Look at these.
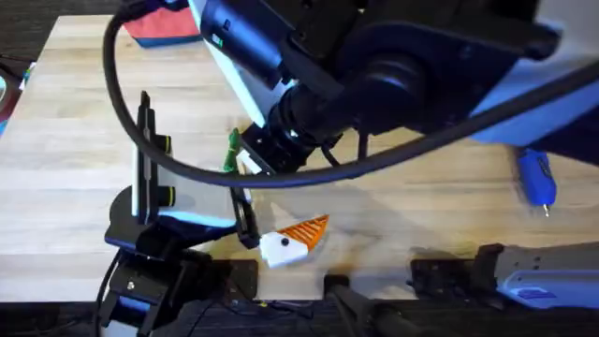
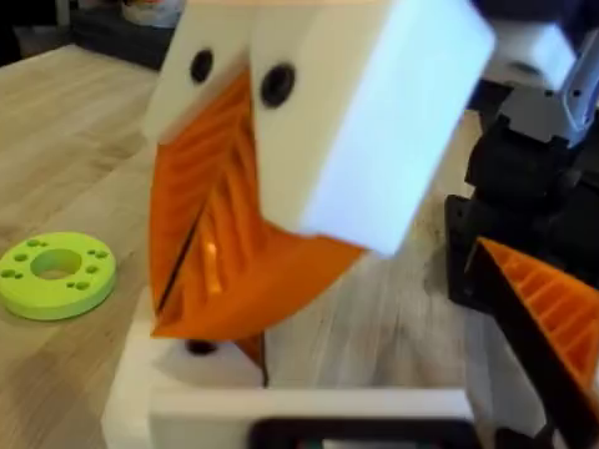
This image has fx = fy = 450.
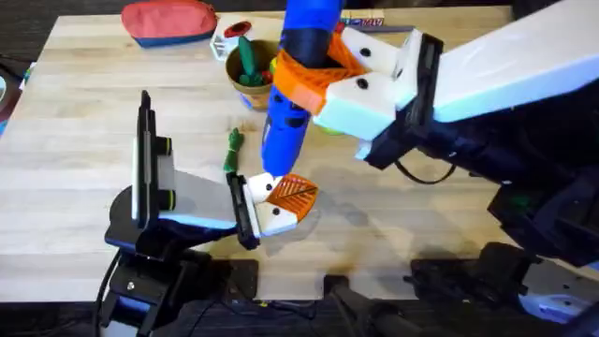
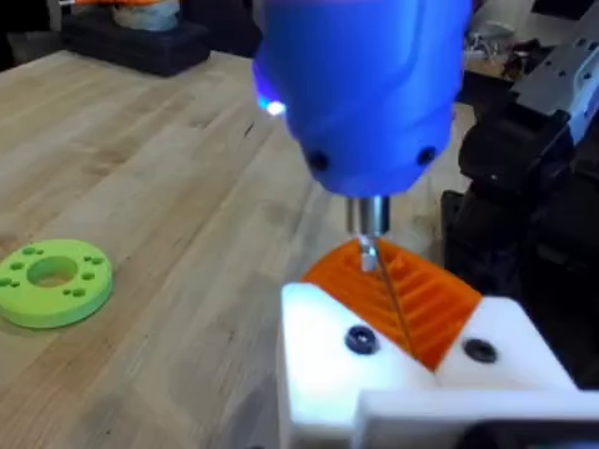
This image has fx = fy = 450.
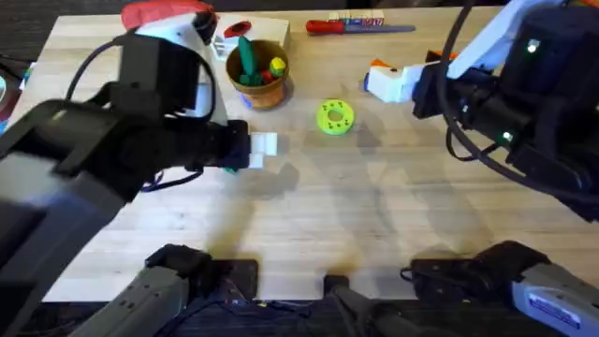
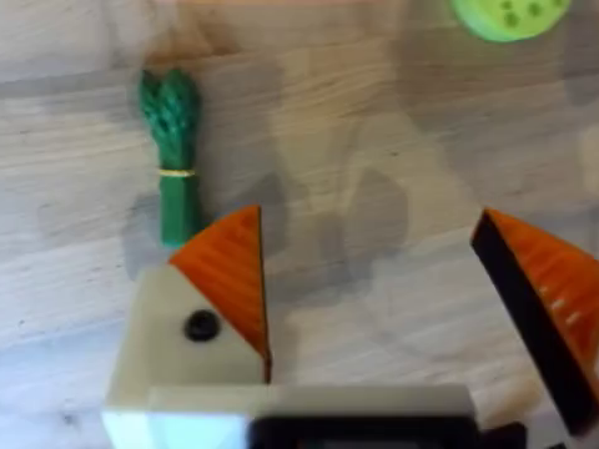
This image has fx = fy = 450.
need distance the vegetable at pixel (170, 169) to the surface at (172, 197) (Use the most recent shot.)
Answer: 1.6 centimetres
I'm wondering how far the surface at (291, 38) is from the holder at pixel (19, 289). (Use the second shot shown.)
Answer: 30.6 centimetres
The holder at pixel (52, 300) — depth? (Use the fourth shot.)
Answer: 32.2 centimetres
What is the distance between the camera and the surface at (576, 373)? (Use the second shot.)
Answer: 9.3 centimetres
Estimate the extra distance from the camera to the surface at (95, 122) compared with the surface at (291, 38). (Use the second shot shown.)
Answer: 48.5 centimetres
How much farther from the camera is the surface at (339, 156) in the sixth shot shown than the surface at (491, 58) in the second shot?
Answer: 18.1 centimetres
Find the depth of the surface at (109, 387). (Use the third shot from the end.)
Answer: 29.7 centimetres
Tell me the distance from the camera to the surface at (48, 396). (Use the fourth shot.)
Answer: 28.2 centimetres
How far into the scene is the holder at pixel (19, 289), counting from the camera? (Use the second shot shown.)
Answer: 31.8 centimetres
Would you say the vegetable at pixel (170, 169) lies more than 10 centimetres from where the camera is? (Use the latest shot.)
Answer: yep
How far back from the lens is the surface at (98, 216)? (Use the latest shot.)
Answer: 25.3 centimetres
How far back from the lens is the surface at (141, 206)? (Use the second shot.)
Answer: 46.1 centimetres
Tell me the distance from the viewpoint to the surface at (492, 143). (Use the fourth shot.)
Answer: 44.5 centimetres
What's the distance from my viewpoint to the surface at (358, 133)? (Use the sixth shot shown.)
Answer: 30.5 centimetres
